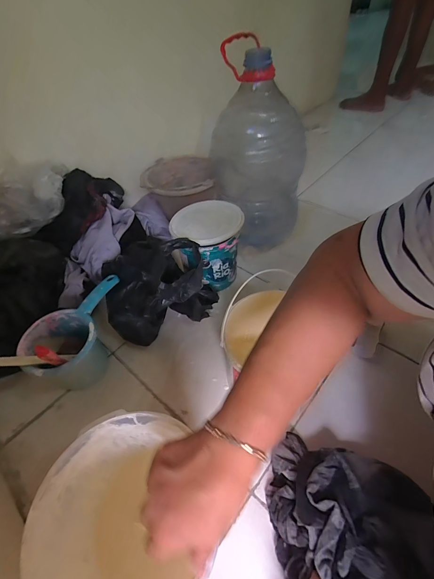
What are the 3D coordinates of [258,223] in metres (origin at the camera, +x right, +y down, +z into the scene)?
(0.109, -0.173, 0.744)

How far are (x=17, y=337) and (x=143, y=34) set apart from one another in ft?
3.081

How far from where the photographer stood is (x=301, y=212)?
3.045 ft

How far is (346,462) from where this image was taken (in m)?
0.421

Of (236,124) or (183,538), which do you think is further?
(236,124)

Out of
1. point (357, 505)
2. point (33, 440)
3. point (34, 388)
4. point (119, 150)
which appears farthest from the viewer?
point (119, 150)

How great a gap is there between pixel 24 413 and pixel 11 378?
95 mm

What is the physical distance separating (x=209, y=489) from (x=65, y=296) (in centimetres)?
55.8

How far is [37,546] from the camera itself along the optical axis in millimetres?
300

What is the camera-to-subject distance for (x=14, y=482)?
0.487 metres

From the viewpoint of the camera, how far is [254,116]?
1.979 ft

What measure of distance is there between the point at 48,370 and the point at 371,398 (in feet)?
1.953

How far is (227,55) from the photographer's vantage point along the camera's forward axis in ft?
1.901

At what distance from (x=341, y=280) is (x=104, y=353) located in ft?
1.797

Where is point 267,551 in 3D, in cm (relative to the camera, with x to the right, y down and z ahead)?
(7.4, 38.5, 41.5)

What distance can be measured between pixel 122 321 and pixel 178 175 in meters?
0.568

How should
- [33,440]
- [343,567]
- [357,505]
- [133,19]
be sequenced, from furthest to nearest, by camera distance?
[133,19]
[33,440]
[357,505]
[343,567]

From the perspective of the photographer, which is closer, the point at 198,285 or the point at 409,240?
the point at 409,240

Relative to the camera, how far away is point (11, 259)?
580mm

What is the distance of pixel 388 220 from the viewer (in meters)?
0.242

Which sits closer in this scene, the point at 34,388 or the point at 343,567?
the point at 343,567

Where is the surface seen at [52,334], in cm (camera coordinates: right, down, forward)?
(-34.3, 9.4, 58.9)

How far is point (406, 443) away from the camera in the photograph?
0.486 meters
